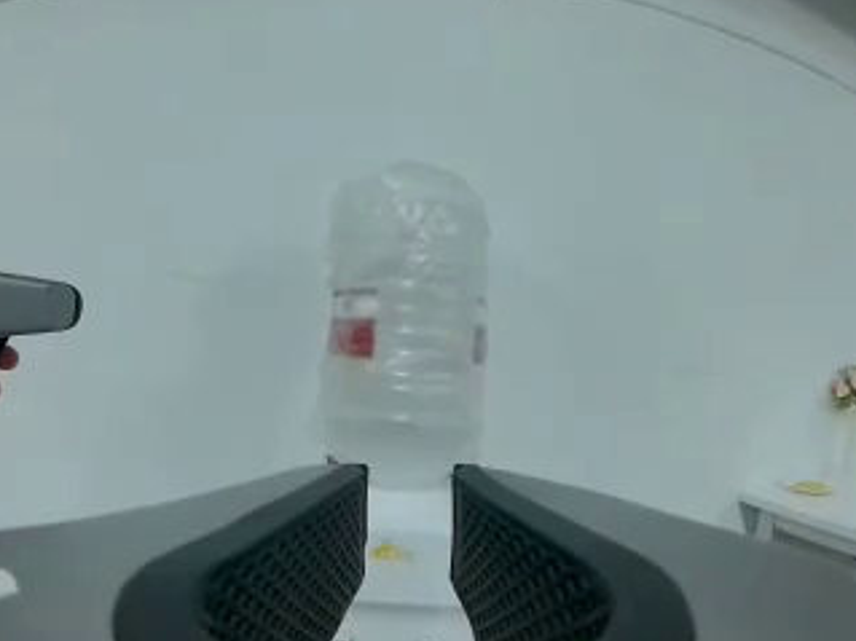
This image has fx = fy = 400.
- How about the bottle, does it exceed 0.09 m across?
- yes
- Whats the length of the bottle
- 0.476 m
